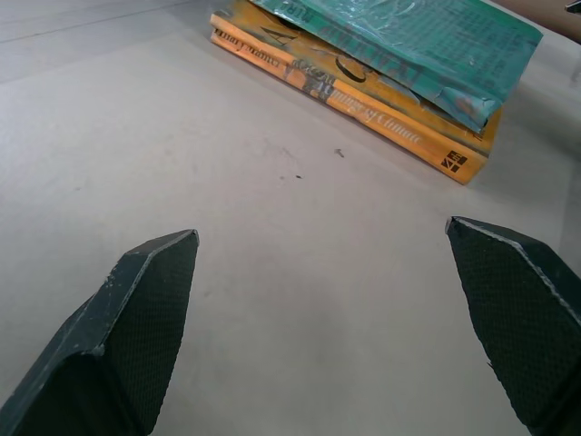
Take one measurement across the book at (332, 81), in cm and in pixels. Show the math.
Physical span ≈ 20.8 cm
Edges: (214, 30), (490, 151)
Span in pixels = √((490 - 214)² + (151 - 30)²) = 301 px
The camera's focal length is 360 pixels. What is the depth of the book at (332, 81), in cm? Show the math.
Distance from the camera = focal length × physical span / span in pixels = 360 × 20.8 / 301 = 24.9 cm
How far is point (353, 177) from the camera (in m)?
0.21
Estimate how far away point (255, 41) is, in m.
0.25
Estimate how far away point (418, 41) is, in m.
0.24
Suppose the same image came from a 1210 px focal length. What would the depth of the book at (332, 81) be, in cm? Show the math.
Distance from the camera = focal length × physical span / span in pixels = 1210 × 20.8 / 301 = 83.6 cm
